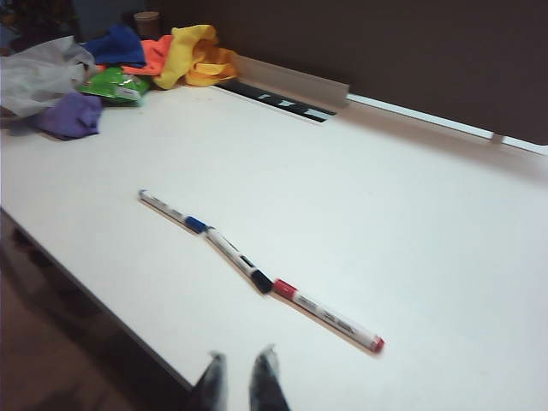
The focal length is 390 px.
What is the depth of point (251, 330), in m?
0.438
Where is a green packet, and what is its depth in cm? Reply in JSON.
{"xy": [115, 86], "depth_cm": 90.0}
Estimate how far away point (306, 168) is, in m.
0.706
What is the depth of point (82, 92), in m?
0.878
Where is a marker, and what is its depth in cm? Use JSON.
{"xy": [364, 337], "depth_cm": 41.4}
